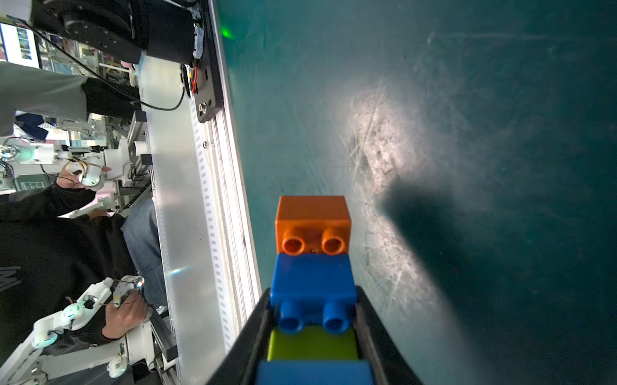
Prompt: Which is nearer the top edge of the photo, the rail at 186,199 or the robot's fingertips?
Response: the rail at 186,199

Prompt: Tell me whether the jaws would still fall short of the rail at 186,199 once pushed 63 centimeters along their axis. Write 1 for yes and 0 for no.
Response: 0

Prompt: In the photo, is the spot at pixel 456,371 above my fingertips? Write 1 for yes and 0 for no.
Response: 0

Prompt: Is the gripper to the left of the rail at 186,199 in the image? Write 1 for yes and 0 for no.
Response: 0

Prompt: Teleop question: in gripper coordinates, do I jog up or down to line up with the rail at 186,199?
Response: down

